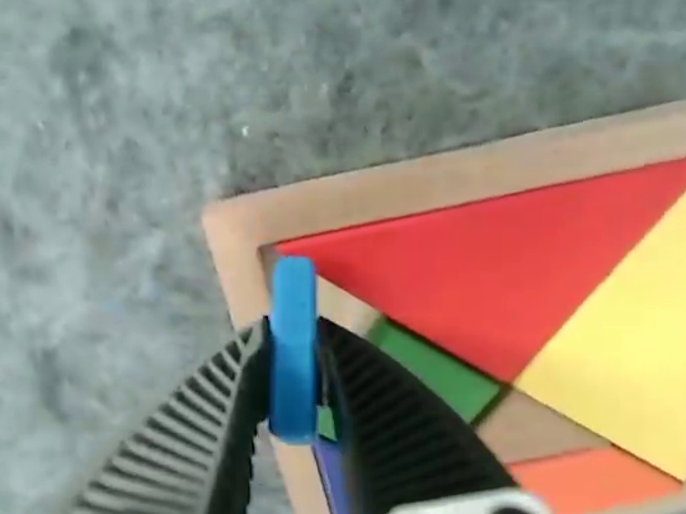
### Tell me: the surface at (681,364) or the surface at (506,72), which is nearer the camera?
the surface at (506,72)

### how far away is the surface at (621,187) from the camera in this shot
11.7cm

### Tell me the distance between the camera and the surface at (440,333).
12.9cm

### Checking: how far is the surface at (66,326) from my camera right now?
13.1cm

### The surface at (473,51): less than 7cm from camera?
no

